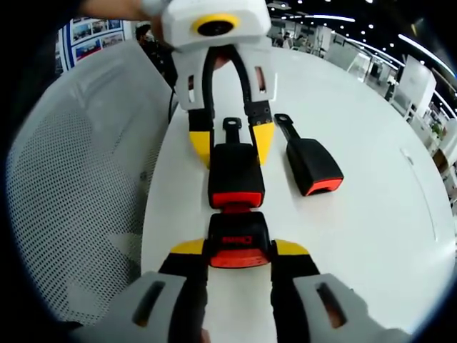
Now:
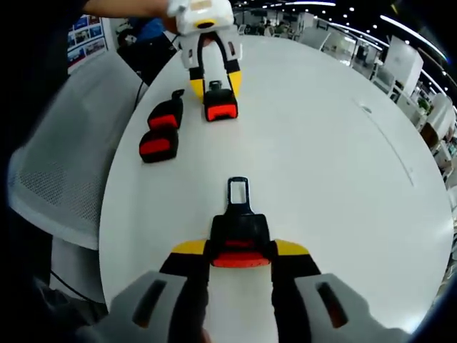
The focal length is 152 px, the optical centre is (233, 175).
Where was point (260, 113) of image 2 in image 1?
[347, 181]
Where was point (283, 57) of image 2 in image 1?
[328, 83]
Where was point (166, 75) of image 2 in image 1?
hidden
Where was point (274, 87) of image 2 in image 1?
[345, 135]
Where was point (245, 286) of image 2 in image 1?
moved
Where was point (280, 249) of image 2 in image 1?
on the gripper
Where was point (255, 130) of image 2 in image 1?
[349, 211]
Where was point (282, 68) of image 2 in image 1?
[337, 102]
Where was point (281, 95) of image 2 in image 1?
[355, 149]
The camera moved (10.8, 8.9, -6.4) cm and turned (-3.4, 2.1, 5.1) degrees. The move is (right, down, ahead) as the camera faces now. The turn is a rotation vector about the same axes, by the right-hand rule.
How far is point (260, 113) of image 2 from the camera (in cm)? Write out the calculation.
Match in image 1: (347, 181)
Lens distortion: too large to triangulate
Estimated depth ≈ 23.7 cm
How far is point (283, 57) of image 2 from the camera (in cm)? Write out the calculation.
Match in image 1: (328, 83)
Lens distortion: too large to triangulate
Estimated depth ≈ 47.9 cm
